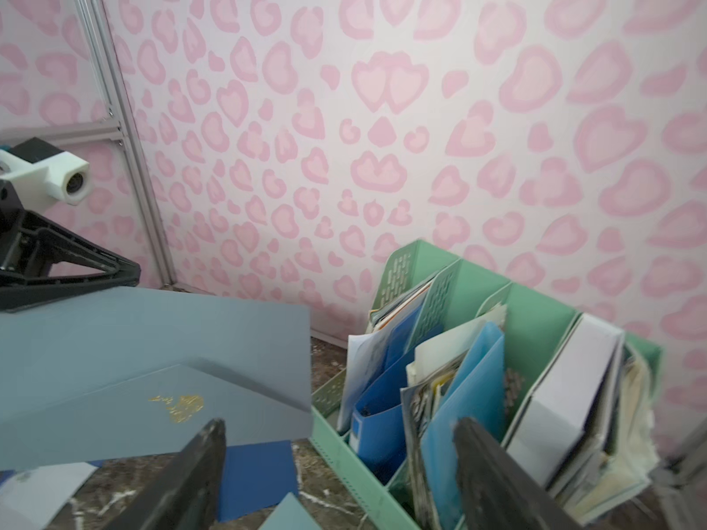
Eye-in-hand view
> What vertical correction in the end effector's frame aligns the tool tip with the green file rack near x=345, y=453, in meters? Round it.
Down by 0.32m.
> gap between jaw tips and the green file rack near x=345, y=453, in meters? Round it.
0.38m.
